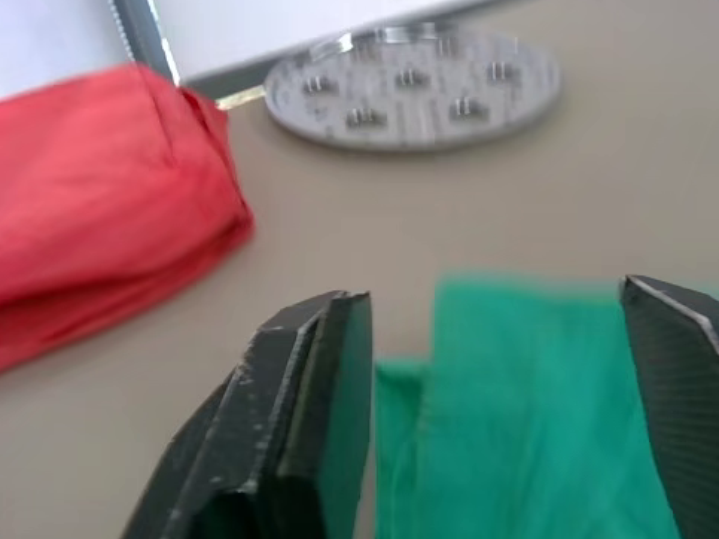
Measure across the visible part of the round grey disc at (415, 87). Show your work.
Actual span ≈ 22.6 cm
Edge pixels: (265, 87), (560, 87)
Span in the image = 560 − 265 = 295 px
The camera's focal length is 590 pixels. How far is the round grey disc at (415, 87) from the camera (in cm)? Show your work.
Depth = focal length × actual span / span in the image = 590 × 22.6 / 295 = 45.2 cm
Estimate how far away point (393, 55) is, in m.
0.497
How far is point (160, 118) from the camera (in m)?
0.326
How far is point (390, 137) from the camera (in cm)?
37.4
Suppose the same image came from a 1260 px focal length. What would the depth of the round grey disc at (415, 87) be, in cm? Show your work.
Depth = focal length × actual span / span in the image = 1260 × 22.6 / 295 = 96.5 cm
